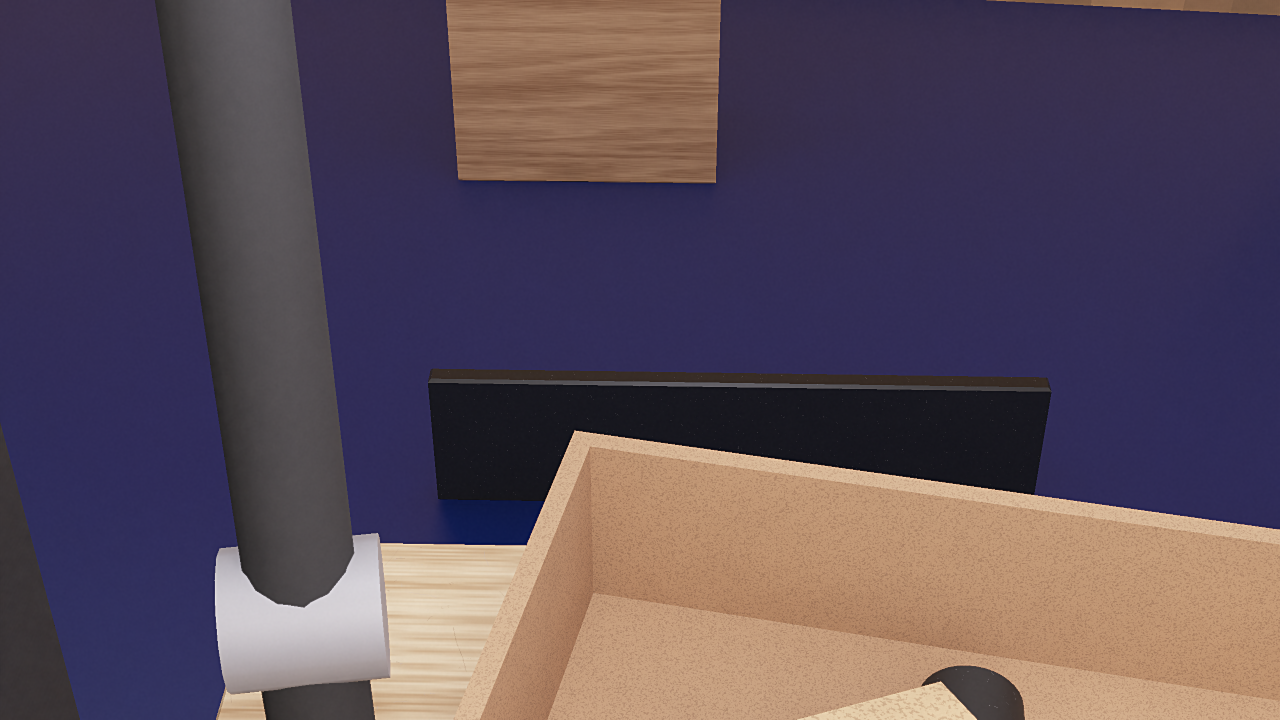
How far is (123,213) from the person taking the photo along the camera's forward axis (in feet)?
10.09

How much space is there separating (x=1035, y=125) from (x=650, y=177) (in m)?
0.77

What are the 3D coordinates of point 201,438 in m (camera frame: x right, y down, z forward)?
(-0.638, 0.114, 2.557)

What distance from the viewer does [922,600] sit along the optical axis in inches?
41.09

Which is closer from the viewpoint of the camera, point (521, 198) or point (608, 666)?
point (608, 666)

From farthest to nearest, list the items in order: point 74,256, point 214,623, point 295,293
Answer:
point 74,256 → point 214,623 → point 295,293

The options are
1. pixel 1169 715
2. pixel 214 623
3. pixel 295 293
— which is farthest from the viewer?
pixel 214 623

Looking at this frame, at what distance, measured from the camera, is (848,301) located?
2848 mm

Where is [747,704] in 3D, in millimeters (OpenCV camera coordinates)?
(63, 201, 1024)

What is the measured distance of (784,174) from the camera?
318.5cm

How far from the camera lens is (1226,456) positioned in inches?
99.26

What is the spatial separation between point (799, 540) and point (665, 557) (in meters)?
0.09

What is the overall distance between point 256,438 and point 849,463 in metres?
1.71

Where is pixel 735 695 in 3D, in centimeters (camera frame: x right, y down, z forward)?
(5.6, 19.7, 103.0)

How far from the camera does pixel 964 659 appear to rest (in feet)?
3.46

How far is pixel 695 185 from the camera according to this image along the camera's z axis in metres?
3.15

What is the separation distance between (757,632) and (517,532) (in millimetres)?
1339

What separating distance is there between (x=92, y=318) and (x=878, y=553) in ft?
6.75

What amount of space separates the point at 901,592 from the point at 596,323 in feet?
5.84

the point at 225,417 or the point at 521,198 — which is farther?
the point at 521,198

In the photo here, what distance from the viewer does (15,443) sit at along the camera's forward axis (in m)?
2.55

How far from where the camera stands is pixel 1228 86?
3468 millimetres

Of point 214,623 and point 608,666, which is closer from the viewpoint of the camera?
point 608,666
